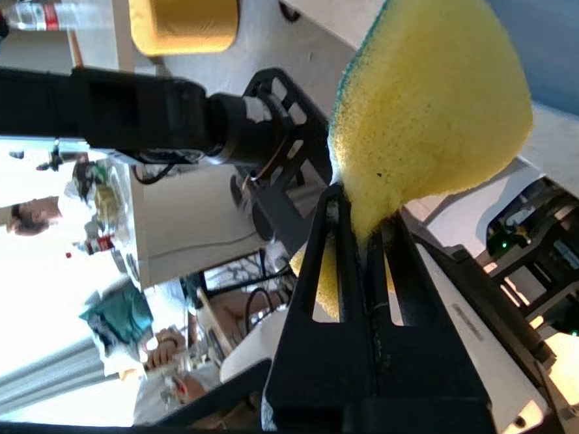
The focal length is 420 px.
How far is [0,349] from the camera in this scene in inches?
159.88

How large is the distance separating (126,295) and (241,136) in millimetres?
4201

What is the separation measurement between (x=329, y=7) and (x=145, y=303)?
4.41 meters

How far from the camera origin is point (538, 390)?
1.208 ft

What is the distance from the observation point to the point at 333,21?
0.41m

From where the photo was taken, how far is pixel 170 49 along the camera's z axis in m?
2.14

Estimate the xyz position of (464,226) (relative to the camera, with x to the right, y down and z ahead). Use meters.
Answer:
(0.465, 0.025, 1.091)

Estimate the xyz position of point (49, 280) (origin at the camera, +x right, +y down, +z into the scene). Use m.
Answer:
(-2.204, 0.583, 3.989)

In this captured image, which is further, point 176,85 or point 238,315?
point 238,315

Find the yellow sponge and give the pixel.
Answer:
(428, 110)

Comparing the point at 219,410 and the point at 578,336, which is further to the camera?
the point at 578,336

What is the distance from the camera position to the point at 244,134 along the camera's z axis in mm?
493

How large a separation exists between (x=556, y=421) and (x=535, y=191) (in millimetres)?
700

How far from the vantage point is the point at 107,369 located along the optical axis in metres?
4.41

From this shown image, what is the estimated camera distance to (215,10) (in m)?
2.11

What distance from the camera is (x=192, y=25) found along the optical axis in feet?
6.80

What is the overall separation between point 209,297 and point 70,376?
321.6 cm
